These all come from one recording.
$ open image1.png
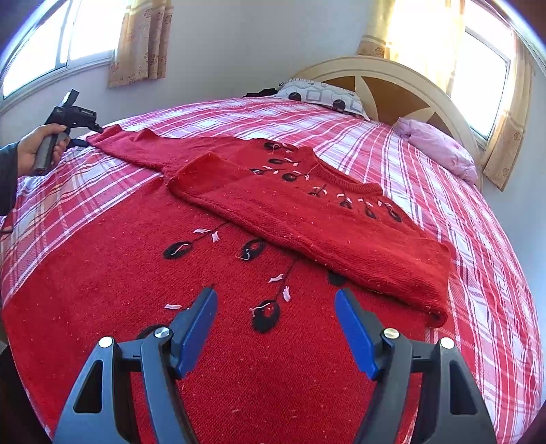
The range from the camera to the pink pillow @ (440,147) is 824 mm.
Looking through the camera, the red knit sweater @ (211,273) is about 167 mm away.
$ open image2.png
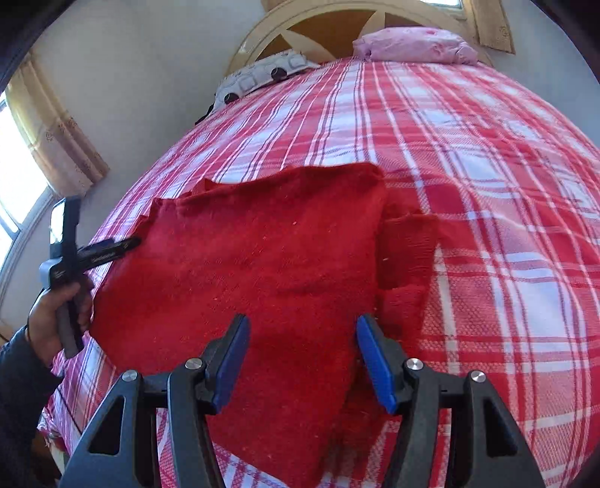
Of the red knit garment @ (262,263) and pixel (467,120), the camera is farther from pixel (467,120).
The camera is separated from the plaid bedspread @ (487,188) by 162 mm.
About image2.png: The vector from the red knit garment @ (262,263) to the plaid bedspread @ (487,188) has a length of 223 mm.
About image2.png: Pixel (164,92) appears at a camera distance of 1335 mm.
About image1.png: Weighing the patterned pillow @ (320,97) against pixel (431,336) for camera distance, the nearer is pixel (431,336).
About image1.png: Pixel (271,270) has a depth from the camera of 180 mm.
